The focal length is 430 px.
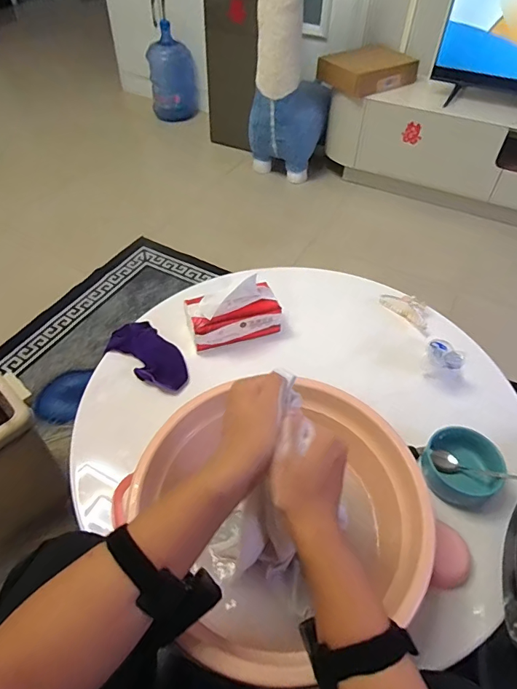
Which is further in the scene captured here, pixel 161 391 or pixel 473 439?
pixel 161 391

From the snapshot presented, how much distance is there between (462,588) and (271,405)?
1.352 ft

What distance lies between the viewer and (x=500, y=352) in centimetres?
147.2

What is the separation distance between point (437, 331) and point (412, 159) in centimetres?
129.4

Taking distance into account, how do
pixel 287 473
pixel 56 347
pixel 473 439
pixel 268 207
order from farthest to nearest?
pixel 268 207 → pixel 56 347 → pixel 473 439 → pixel 287 473

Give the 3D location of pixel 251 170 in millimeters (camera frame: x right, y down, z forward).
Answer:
(-35, -880, 2196)

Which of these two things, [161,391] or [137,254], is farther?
[137,254]

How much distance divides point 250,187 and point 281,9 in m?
0.78

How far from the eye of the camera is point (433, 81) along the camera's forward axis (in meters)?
1.88

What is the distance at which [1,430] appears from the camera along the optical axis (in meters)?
0.79

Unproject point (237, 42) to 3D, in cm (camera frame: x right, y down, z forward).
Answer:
(-9.9, -139.2, 199.9)

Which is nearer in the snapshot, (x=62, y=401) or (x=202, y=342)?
(x=202, y=342)

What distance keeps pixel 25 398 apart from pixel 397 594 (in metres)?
0.74

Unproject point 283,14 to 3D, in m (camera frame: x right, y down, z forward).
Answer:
(0.092, -1.201, 1.581)

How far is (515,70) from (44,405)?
6.794 ft

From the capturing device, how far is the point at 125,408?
30.09 inches

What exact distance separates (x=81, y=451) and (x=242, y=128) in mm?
2051

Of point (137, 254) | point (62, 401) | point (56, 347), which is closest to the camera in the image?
point (62, 401)

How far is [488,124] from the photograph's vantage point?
1.70 m

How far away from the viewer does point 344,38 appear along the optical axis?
2108mm

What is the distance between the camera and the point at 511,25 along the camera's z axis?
5.192 feet

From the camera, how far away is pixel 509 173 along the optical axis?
5.836 ft

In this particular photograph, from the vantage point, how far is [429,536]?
506 mm
